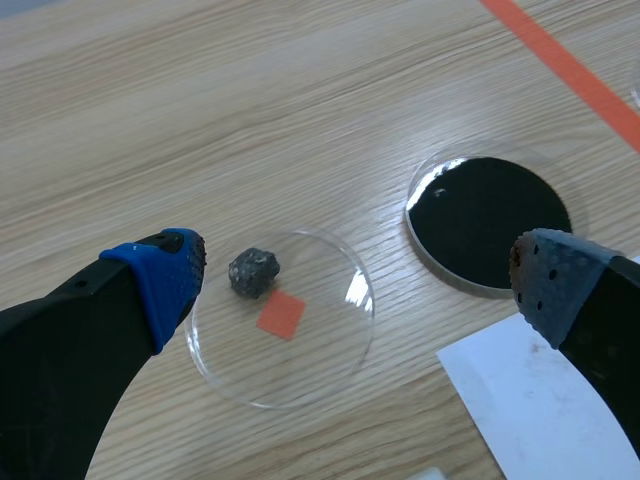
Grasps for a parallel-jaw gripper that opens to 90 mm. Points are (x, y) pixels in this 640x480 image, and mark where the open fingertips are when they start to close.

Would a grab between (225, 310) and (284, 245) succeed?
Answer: Yes

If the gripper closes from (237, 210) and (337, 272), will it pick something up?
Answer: No

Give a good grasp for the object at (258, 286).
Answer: [[214, 301], [296, 251]]

